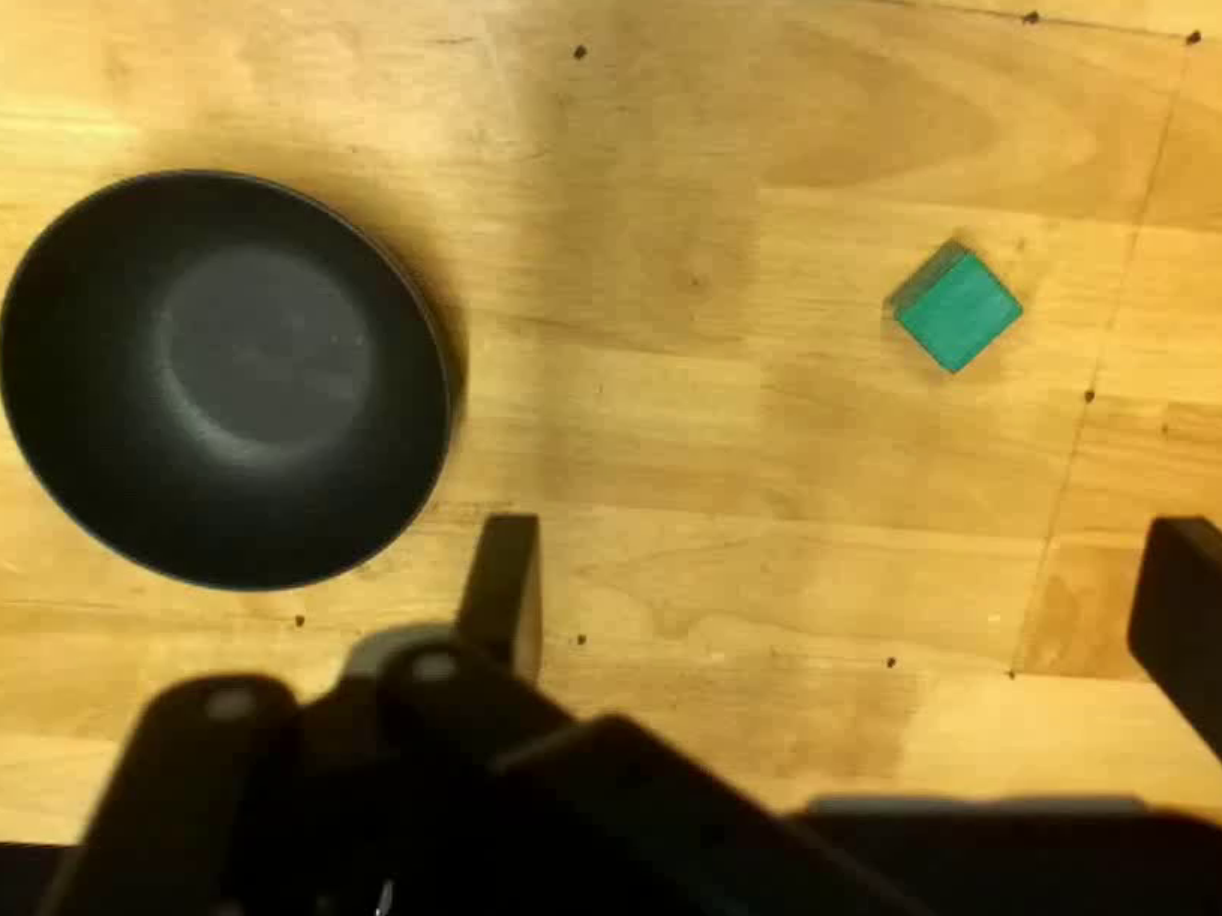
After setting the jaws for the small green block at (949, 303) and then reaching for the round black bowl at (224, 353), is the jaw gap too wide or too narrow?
Too narrow
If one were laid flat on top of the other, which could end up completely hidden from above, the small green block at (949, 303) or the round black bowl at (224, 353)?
The small green block
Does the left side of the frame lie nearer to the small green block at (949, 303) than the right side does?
No
